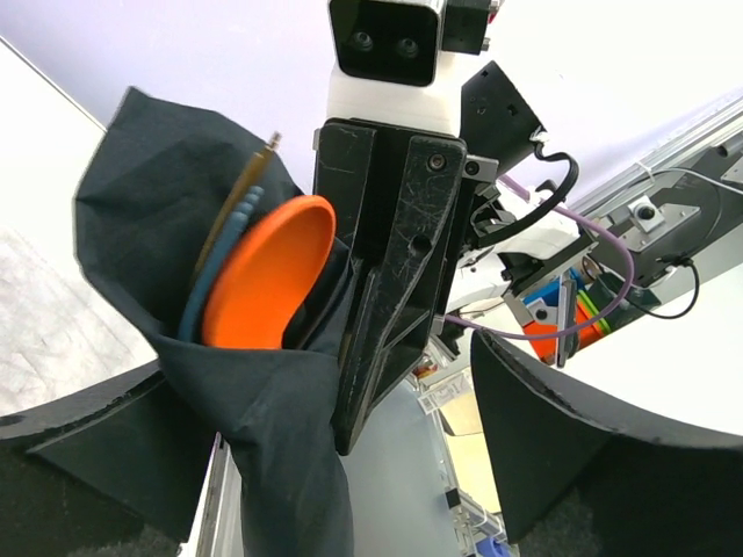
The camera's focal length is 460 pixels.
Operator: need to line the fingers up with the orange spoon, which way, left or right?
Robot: left
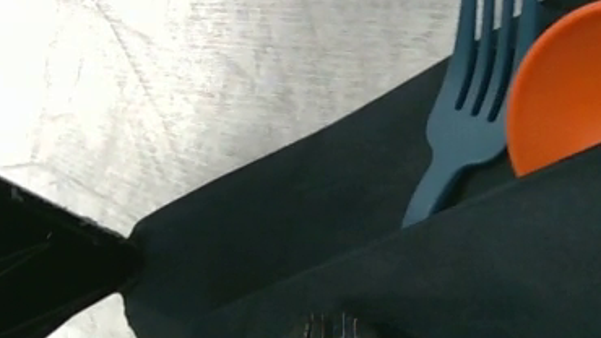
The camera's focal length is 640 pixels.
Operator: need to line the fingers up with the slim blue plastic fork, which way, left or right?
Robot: right
